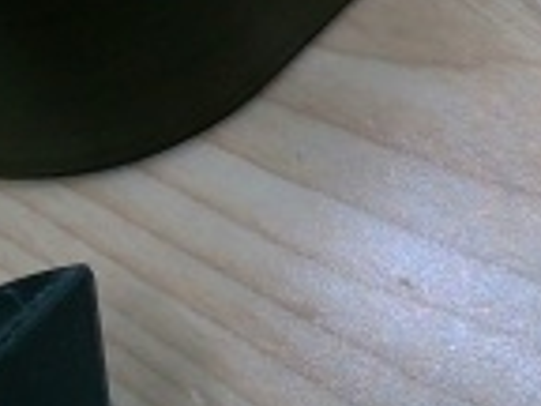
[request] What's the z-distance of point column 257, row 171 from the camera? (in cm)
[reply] about 12.1 cm
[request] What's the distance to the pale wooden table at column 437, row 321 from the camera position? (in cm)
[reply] about 10.5 cm
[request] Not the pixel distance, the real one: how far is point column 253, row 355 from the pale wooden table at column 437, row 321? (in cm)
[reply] about 2.4 cm
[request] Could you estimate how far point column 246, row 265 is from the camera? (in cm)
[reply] about 11.3 cm
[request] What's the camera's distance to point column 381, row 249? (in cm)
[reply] about 11.1 cm
